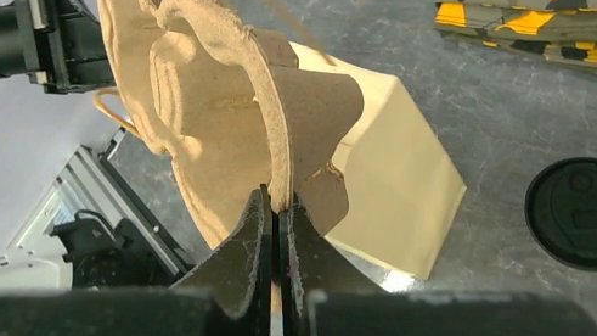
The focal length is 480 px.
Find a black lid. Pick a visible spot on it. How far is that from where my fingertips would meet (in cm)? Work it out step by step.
Where the fingertips would meet: pixel (278, 200), depth ≈ 14.9 cm
Black lid: pixel (587, 211), depth ≈ 36.3 cm
Ahead = object depth - fingertip depth = 36.3 - 14.9 = 21.4 cm
Right of the fingertips ≈ 23.6 cm
Down from the fingertips ≈ 3.9 cm
Total distance = √(ahead² + right² + down²) = √(21.4² + 23.6² + 3.9²) = 32.1 cm
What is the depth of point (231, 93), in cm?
19.6
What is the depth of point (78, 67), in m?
0.40
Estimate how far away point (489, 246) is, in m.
0.49
